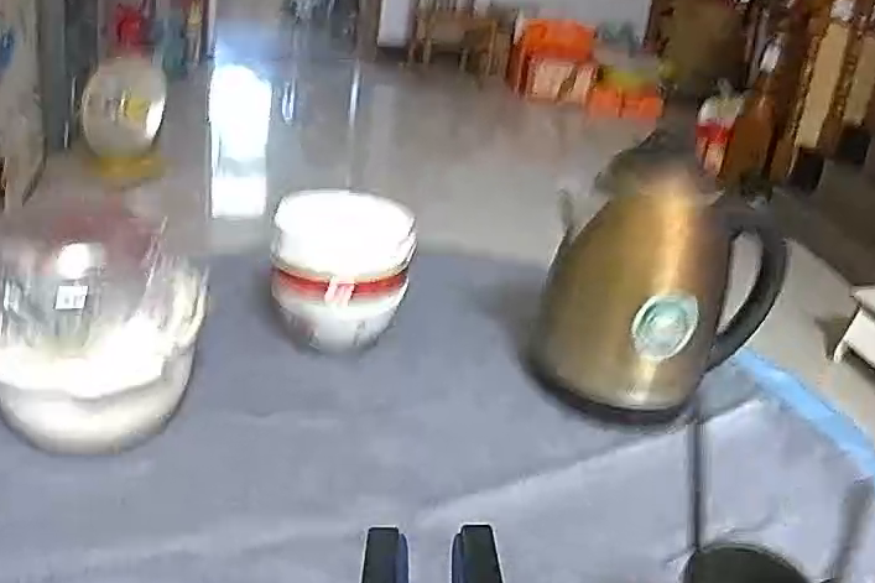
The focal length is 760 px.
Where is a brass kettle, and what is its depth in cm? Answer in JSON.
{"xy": [635, 293], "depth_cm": 56.6}
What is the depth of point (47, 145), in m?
2.571
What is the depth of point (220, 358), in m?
0.639
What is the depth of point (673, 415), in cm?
62.5
